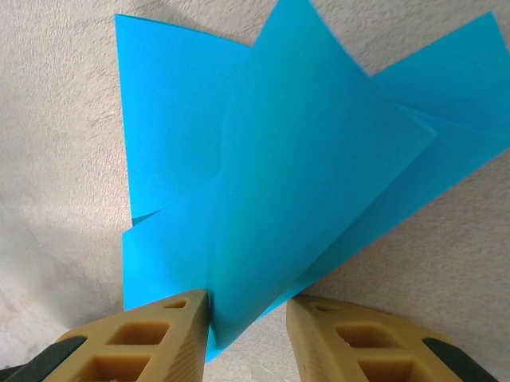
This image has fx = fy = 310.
Relative to the gripper, where exactly is the paper near <275, 158>: left/right, above/below, ahead/behind (centimetres)? -> 0.4 right / 5.0 up / 1.2 back
